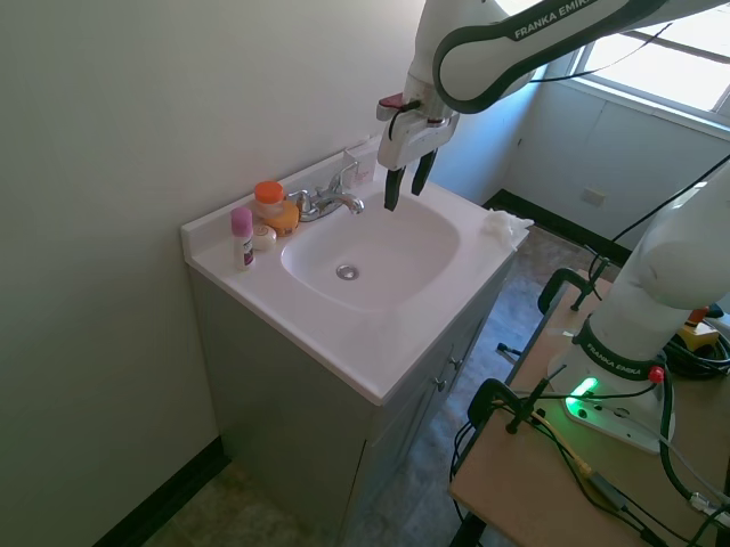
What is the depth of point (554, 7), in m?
0.482
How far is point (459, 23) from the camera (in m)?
0.608
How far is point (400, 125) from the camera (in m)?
0.666
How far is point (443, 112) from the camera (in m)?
0.690
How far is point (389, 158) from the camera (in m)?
0.692
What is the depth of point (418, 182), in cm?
84.8
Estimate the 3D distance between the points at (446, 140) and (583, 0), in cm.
35.4
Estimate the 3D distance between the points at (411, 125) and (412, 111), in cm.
2.5
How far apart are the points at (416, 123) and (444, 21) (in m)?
0.139
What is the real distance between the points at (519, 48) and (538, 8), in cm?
4.2
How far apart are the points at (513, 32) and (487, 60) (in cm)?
3.9
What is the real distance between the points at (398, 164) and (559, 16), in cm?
29.1
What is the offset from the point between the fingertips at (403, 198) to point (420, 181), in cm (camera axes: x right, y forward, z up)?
3.3, 0.9, 3.4
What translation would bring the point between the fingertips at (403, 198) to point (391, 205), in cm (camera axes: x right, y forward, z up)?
-2.4, -3.9, -1.9
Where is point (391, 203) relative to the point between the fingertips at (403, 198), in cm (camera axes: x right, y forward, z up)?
-2.4, -4.2, -1.5
